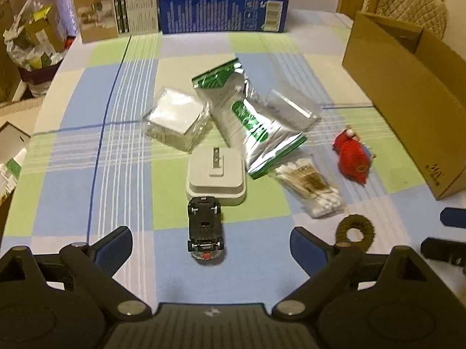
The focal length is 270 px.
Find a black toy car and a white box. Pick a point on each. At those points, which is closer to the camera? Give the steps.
Black toy car: pixel (205, 230), depth ≈ 25.0 cm
White box: pixel (116, 8), depth ≈ 48.3 cm
Comparison: 25.0 < 48.3
Closer: black toy car
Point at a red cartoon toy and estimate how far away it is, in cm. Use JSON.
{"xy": [354, 157], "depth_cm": 29.0}
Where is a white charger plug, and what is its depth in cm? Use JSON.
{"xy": [216, 175], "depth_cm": 28.0}
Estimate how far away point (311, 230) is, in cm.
27.1
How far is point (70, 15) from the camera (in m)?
1.270
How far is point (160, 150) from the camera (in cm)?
34.1
